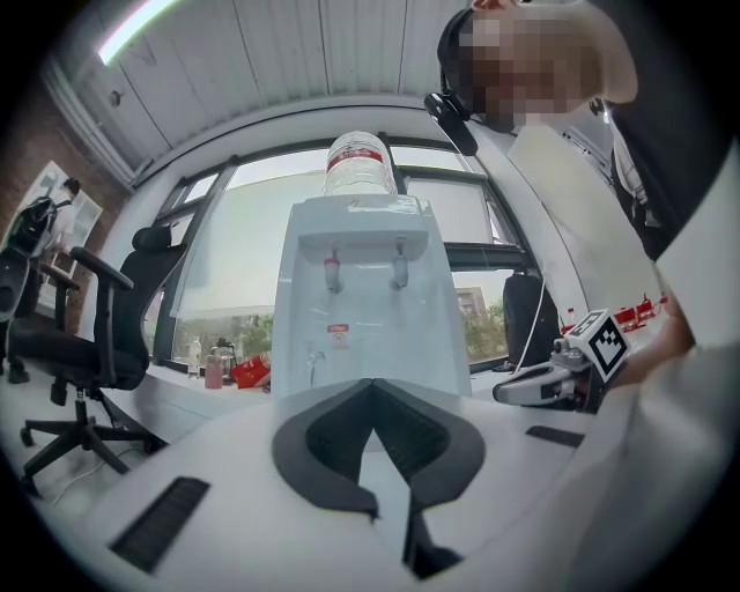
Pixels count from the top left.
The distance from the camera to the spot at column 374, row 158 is 45 centimeters.
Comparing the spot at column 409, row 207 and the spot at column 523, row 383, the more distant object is the spot at column 409, row 207.
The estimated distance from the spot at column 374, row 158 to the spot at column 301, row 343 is 54 centimeters.
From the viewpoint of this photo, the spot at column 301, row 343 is 25 centimeters away.
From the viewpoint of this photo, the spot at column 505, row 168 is 101 centimeters away.
